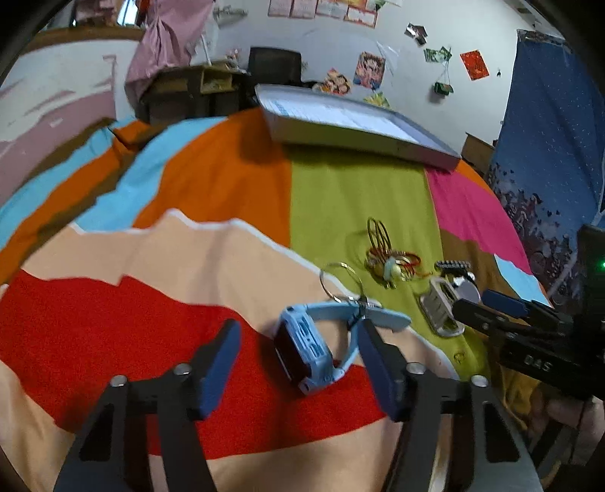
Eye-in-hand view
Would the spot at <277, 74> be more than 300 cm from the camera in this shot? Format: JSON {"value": false}
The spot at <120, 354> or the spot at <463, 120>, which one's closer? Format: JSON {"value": "spot at <120, 354>"}
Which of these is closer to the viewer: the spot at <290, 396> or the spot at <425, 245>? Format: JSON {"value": "spot at <290, 396>"}
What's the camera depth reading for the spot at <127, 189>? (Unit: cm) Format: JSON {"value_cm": 25.6}
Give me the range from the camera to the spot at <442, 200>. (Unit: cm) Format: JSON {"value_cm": 30.1}
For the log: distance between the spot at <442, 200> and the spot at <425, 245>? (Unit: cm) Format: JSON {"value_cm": 9.7}
